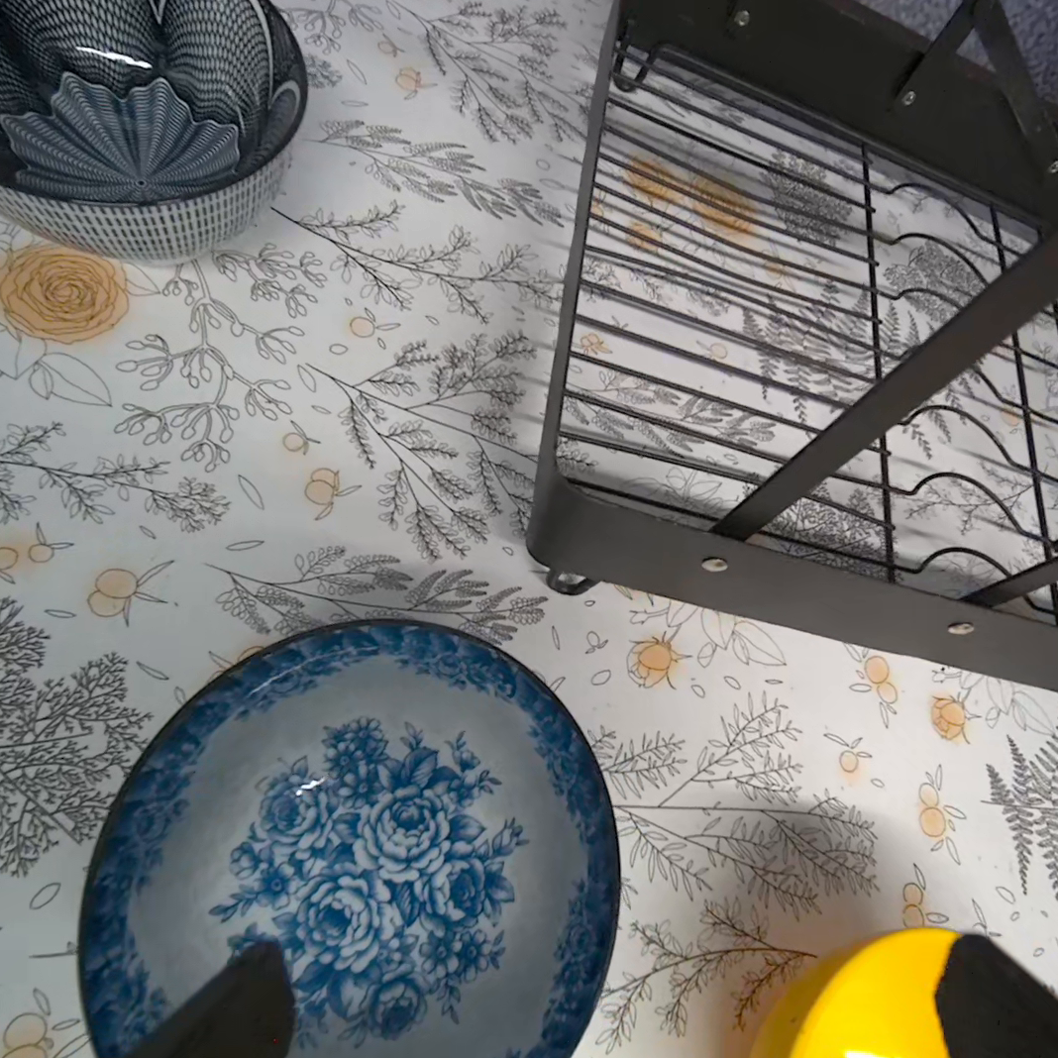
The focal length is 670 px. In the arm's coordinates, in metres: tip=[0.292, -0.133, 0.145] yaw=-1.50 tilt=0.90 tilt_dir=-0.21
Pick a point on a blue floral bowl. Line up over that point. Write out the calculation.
Blue floral bowl: pixel (360, 855)
Where the gripper would land: (478, 922)
Offset right in the image ~ -0.036 m
Offset up in the image ~ 0.018 m
Image right, in the arm's axes = (cos(yaw), sin(yaw)) = (cos(-1.50), sin(-1.50)) = (0.071, -0.997)
Image up, in the arm's axes = (-sin(yaw), cos(yaw)) = (0.997, 0.071)
Move = offset right * image right + offset up * image up = -0.036 * (0.071, -0.997) + 0.018 * (0.997, 0.071) = (0.015, 0.037) m
New position = tip + move = (0.292, -0.133) + (0.015, 0.037) = (0.307, -0.096) m
Length of the move = sqrt(0.015**2 + 0.037**2) = 0.040 m
Lined up already (within 0.02 m)? 0.040 >= 0.02, so no
